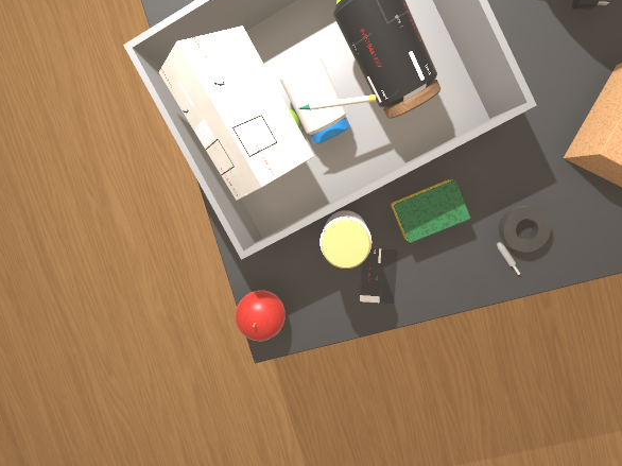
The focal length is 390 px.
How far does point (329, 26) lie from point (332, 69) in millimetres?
61

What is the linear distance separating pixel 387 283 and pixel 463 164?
0.214 meters

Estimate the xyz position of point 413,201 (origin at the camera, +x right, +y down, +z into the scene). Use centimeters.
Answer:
(14.6, -4.5, 54.9)

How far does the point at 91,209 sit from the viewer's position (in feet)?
4.617

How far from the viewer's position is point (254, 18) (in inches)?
21.77

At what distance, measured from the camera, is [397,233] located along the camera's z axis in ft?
1.960

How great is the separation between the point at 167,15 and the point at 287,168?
1.102 feet

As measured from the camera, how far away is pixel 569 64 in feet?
1.791

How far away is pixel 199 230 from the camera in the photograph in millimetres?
1384

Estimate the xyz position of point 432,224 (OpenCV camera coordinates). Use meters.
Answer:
(0.174, -0.012, 0.551)

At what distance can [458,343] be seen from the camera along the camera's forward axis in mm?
1357

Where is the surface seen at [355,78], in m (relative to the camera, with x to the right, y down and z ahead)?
(0.065, -0.229, 0.570)

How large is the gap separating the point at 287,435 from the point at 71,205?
1.149 meters

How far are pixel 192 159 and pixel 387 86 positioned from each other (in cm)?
25.7

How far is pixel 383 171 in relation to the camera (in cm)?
58.4

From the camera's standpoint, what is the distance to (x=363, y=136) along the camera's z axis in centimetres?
58.0

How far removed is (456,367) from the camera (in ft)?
4.489
